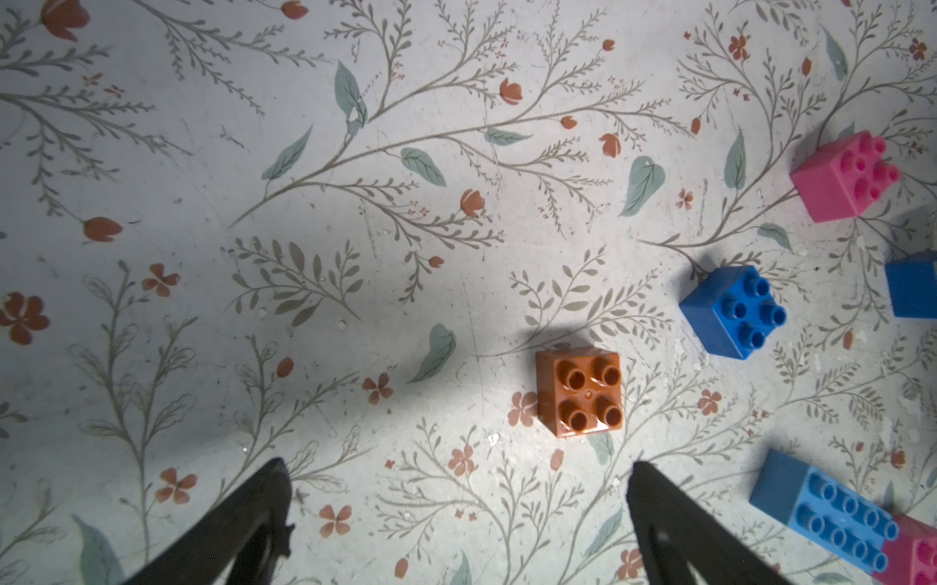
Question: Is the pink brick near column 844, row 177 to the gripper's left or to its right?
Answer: right

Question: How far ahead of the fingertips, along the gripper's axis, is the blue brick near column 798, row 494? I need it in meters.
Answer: 0.042 m

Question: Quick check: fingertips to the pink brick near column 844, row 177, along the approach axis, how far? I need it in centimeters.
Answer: 11.4 cm

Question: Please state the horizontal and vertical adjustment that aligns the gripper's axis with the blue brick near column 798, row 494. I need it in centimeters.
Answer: right: 16.7 cm / down: 7.2 cm

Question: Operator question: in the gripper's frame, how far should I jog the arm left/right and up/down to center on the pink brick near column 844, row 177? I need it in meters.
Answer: right: 0.195 m / up: 0.061 m

